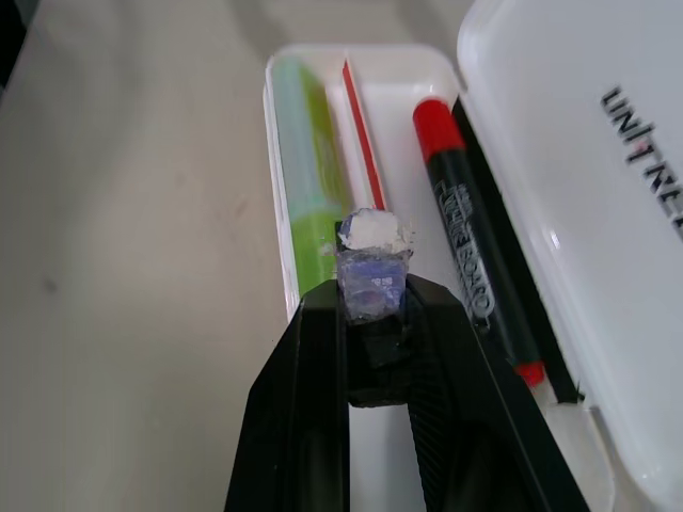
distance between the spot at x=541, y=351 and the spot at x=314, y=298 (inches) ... 4
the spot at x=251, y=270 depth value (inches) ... 7
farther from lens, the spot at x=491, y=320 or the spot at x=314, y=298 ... spot at x=491, y=320
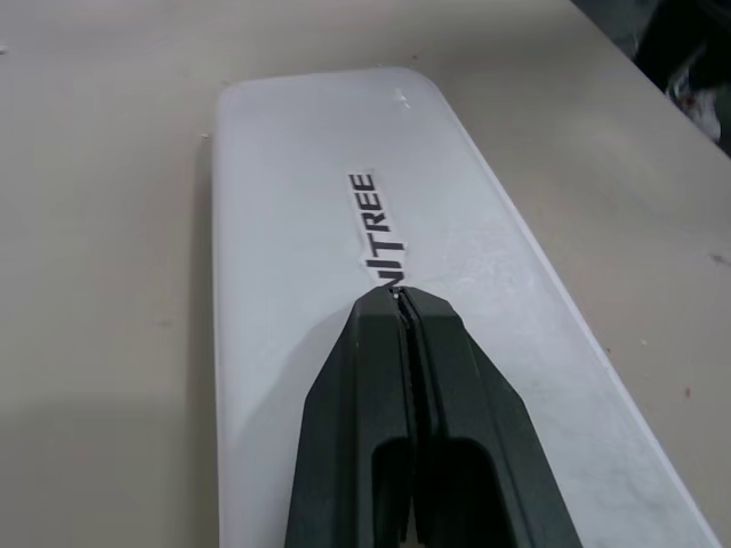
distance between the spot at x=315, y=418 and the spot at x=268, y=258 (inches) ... 2
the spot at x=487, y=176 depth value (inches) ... 5
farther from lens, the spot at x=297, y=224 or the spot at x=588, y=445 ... spot at x=297, y=224
